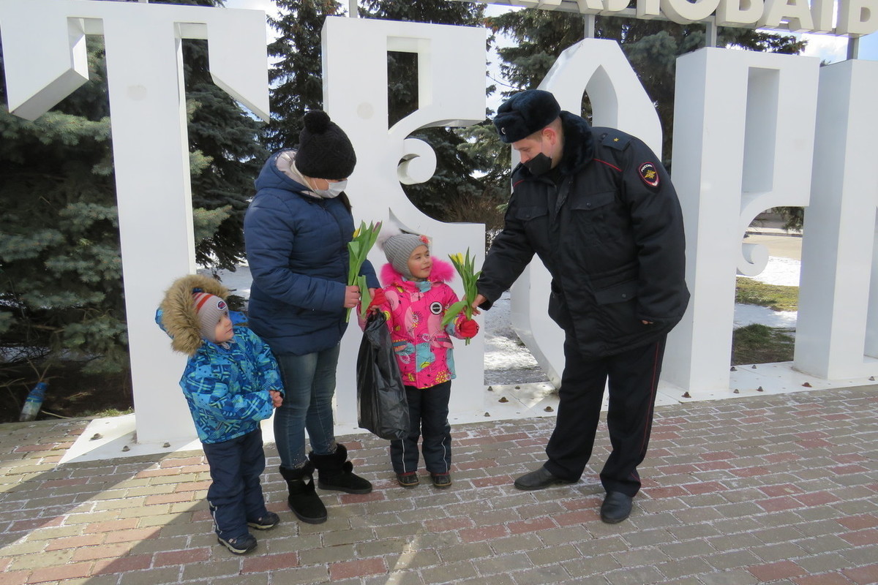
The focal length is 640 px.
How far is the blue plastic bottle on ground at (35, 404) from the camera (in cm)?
517.2
